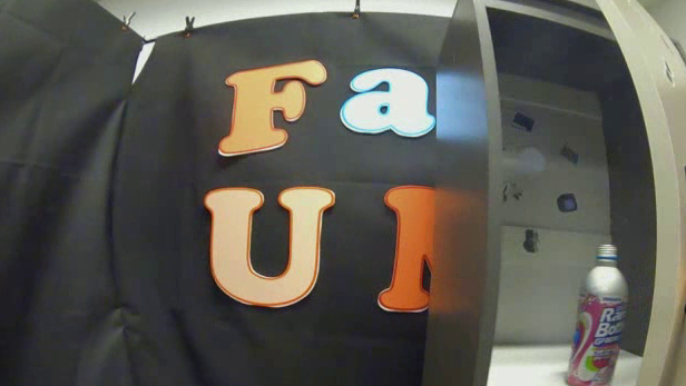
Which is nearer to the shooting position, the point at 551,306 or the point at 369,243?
the point at 551,306

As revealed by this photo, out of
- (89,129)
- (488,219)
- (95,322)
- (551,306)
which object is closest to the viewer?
(488,219)

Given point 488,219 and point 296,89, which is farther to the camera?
point 296,89

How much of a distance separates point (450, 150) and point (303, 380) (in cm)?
64.6

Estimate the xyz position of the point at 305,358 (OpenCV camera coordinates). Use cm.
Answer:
(-9.1, 42.1, 72.0)

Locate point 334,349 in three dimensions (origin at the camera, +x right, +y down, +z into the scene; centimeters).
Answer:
(-2.3, 39.3, 71.9)

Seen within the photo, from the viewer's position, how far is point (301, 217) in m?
0.804

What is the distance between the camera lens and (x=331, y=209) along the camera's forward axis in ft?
2.637

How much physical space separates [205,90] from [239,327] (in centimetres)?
72.8

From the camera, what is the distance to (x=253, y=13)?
1016 millimetres

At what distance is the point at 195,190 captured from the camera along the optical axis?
855mm

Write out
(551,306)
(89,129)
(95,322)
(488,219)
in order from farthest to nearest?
(89,129)
(95,322)
(551,306)
(488,219)

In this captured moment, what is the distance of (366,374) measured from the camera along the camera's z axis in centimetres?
69.9

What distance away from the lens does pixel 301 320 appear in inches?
29.36

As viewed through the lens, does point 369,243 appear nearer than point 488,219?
No

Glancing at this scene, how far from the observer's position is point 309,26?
0.990 metres

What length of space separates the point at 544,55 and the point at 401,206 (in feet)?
1.550

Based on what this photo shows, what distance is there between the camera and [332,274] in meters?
0.762

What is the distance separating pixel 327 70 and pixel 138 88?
571 mm

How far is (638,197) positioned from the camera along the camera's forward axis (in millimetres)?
488

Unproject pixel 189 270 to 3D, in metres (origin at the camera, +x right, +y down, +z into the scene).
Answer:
(-0.385, 0.201, 0.811)

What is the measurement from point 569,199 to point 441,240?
29.0 centimetres

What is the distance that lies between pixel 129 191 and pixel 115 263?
0.214 metres
